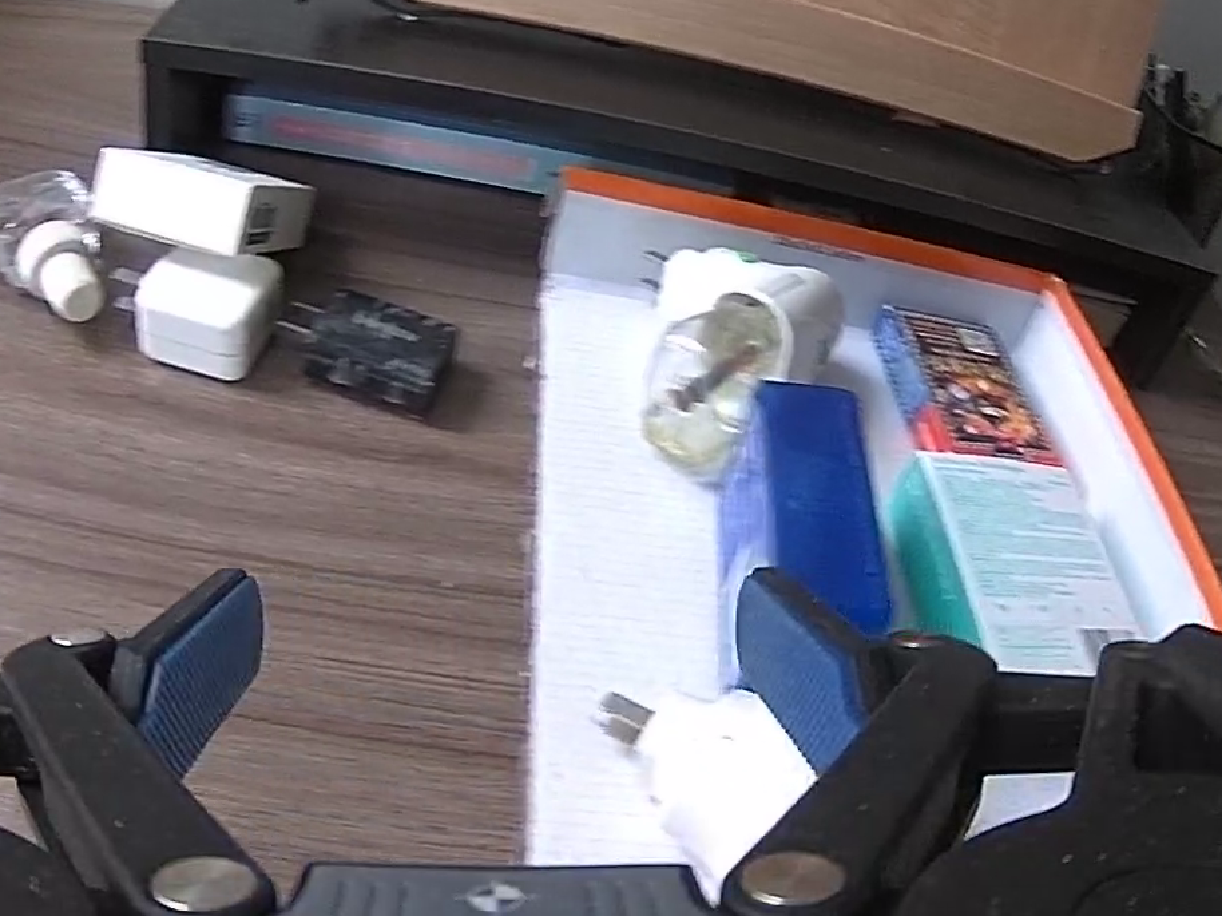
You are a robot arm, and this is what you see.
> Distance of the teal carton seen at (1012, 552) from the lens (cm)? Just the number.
28.2
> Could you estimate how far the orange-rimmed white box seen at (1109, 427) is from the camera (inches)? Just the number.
13.3
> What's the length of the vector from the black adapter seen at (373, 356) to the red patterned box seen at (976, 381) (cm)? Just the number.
23.7
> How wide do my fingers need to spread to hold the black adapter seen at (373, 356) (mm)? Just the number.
36
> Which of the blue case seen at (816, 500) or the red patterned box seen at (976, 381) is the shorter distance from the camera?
blue case
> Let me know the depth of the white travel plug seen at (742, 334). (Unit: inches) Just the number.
12.9
